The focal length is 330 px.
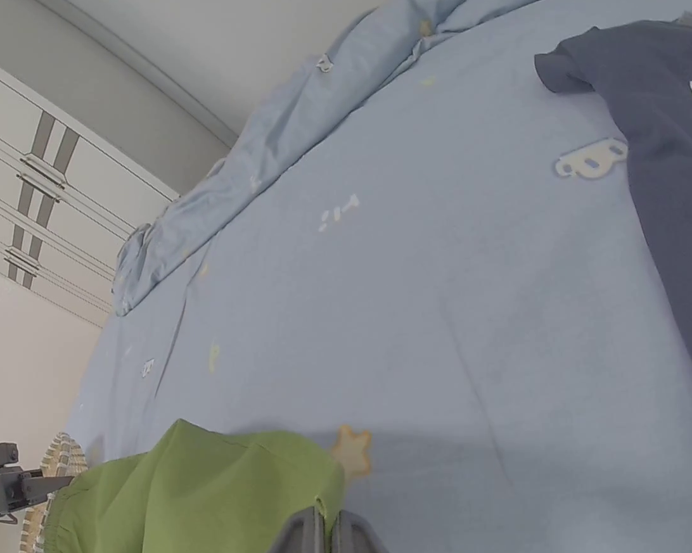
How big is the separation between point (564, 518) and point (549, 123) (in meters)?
0.254

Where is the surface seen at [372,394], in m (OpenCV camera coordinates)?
(0.016, 0.067, 0.182)

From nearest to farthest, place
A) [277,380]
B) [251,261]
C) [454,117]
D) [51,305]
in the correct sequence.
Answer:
[277,380]
[454,117]
[251,261]
[51,305]

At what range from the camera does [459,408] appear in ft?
0.479

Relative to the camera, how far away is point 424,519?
12.0 cm

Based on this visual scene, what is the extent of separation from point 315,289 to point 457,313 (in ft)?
0.440

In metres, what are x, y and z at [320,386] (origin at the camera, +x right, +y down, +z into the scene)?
(-0.017, 0.072, 0.211)

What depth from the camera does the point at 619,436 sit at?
9.6 centimetres

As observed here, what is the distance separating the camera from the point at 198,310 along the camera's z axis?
17.36 inches

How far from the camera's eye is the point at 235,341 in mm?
321

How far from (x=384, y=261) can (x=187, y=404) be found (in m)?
0.257

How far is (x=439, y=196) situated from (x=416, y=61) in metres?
0.358

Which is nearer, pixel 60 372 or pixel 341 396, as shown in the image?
pixel 341 396

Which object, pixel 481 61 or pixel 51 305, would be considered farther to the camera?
pixel 51 305

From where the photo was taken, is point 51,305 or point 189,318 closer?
point 189,318

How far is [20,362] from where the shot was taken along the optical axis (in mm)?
1635

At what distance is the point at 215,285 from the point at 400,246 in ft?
0.996

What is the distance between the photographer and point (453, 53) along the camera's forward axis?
41.4cm

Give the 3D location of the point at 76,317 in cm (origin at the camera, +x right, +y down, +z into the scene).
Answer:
(-185.9, 20.1, 184.5)

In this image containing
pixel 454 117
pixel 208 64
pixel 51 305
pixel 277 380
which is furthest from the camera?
pixel 51 305

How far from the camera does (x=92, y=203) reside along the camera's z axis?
120.0 cm

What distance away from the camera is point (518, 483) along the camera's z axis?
10.9cm

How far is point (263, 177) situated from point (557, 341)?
1.680ft
